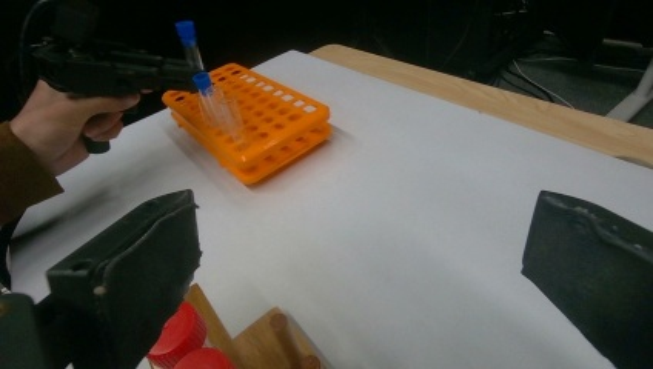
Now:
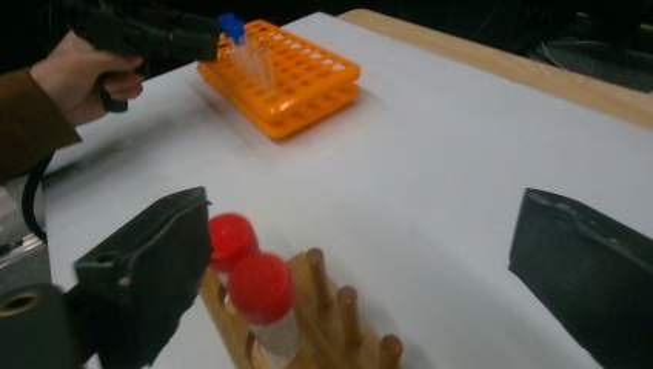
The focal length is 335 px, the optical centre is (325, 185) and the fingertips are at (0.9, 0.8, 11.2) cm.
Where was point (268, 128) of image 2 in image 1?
[241, 174]
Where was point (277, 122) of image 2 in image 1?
[250, 167]
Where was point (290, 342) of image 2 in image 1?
out of view
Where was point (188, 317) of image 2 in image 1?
out of view
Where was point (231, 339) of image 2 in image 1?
out of view
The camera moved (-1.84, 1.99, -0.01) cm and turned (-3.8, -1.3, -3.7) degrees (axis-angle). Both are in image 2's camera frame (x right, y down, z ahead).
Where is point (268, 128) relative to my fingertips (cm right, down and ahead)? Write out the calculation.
Same point in image 1: (241, 174)
Lens distortion: small
Corrected for the turn = (241, 174) rotated by (3.8, 1.3, 3.7) degrees = (250, 147)
Shift in y = 147 - 128 = 19 px
Pixels from centre = 147 - 185 = -38 px
Depth = (focal length * move down - pixels from centre * move ahead) / shift = (335 * 1.99 - (-38) * (-0.01)) / 19 = (666.65 - 0.38) / 19 = 666.27 / 19 = 35.1 cm
Right of the camera = (x - centre x) * depth / focal length = (268 - 325) * 35.1 / 335 = -6.0 cm
Down from the camera = (y - centre y) * depth / focal length = (128 - 185) * 35.1 / 335 = -6.0 cm
From the fingertips = (right, down, depth) - fingertips = (-6.0, -6.0, 35.1) - (0.9, 0.8, 11.2) = (-6.9, -6.8, 23.9) cm
Would the fingertips close on that exact spot? no
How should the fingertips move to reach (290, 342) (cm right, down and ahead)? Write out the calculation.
Same point in image 1: out of view, so can't triangulate
Depth by eye ~ 12.5 cm
Right of the camera = (x - centre x) * depth / focal length = (290 - 325) * 12.5 / 335 = -1.3 cm
Down from the camera = (y - centre y) * depth / focal length = (342 - 185) * 12.5 / 335 = 5.9 cm
From the fingertips = (right, down, depth) - fingertips = (-1.3, 5.9, 12.5) - (0.9, 0.8, 11.2) = (-2.2, 5.1, 1.3) cm
Would the fingertips close on that exact spot? no
